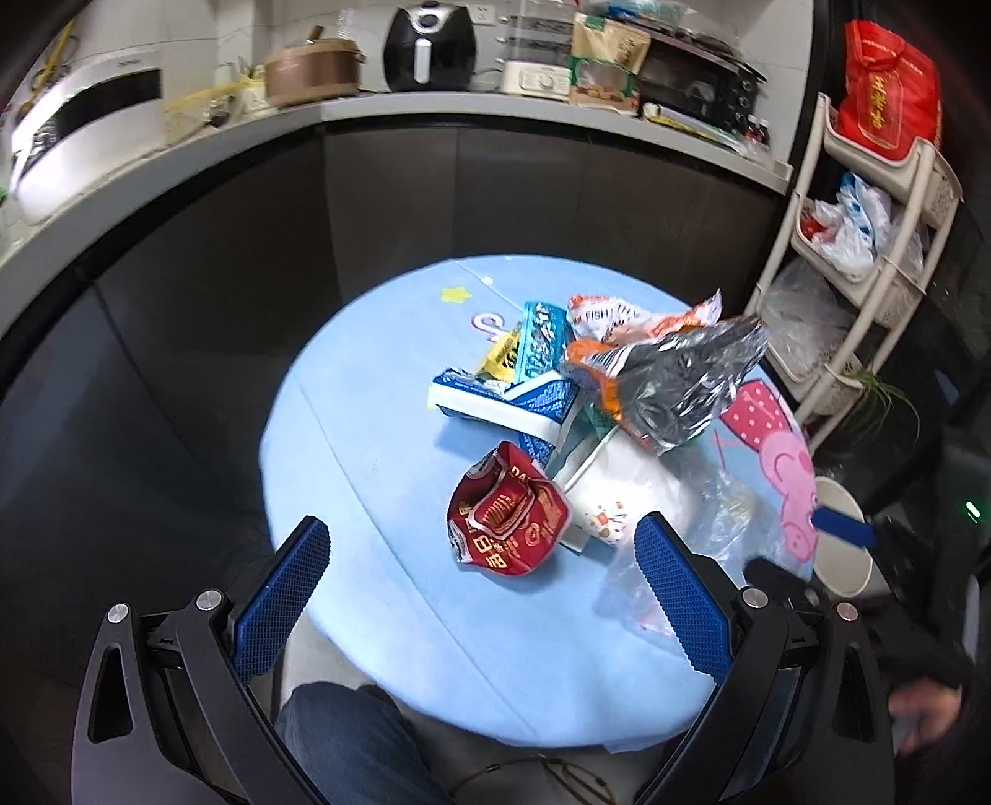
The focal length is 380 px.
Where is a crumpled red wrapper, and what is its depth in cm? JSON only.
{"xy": [505, 520], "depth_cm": 23.6}
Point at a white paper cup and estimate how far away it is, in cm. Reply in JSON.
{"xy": [611, 495], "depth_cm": 22.5}
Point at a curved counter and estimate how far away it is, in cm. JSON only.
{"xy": [433, 104], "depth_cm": 61.5}
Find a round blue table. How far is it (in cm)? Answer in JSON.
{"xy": [371, 495], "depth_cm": 26.2}
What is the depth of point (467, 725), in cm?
16.5
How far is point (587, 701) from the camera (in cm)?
17.5
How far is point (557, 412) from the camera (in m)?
0.249
